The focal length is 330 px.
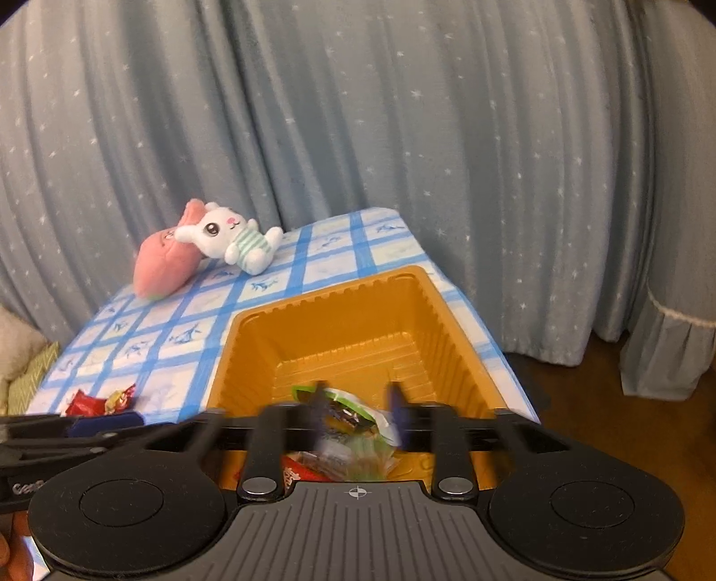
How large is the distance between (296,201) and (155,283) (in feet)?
1.246

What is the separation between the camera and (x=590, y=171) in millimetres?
712

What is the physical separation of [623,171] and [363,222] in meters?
0.862

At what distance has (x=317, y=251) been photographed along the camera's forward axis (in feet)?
2.005

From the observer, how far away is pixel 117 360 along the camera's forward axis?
1.492ft

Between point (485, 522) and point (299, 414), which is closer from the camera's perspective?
point (485, 522)

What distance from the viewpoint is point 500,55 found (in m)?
0.616

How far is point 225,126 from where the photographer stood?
640mm

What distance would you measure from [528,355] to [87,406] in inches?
52.21

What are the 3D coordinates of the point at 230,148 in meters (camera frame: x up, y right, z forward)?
(0.369, -0.288, 0.664)

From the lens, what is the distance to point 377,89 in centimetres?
66.0

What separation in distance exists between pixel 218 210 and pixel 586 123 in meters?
0.939

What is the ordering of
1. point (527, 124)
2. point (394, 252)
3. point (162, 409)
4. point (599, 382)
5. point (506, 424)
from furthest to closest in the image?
point (599, 382) → point (527, 124) → point (394, 252) → point (162, 409) → point (506, 424)

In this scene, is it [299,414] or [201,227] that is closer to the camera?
[299,414]

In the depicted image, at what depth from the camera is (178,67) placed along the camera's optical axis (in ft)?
1.700

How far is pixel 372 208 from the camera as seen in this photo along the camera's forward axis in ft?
2.679

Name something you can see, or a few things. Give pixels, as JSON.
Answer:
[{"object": "green-edged packet", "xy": [345, 405]}, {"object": "red packet", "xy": [298, 469]}]

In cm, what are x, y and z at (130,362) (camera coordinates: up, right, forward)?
(-8.4, -35.8, 44.1)
